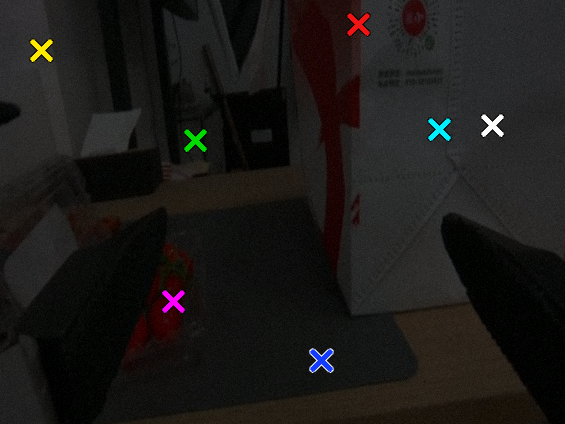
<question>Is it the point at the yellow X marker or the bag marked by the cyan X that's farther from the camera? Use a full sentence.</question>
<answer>When the point at the yellow X marker and the bag marked by the cyan X are compared by camera distance, the farther is the point at the yellow X marker.</answer>
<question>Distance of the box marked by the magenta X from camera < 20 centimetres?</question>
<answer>no</answer>
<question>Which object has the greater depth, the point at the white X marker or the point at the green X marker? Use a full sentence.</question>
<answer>From the camera's viewpoint, the farther of the point at the white X marker and the point at the green X marker is the point at the green X marker.</answer>
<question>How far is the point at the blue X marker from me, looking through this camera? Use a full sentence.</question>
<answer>The camera sees the point at the blue X marker at a depth of 27.3 centimetres.</answer>
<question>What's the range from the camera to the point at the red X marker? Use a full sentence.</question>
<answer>By my estimate, the point at the red X marker is 25.5 centimetres from the camera.</answer>
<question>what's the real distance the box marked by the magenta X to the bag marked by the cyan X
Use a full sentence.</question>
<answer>The straight-line distance between the box marked by the magenta X and the bag marked by the cyan X is 26.0 centimetres.</answer>
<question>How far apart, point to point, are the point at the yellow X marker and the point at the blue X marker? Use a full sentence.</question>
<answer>A straight line from the point at the yellow X marker to the point at the blue X marker would be 79.8 centimetres long.</answer>
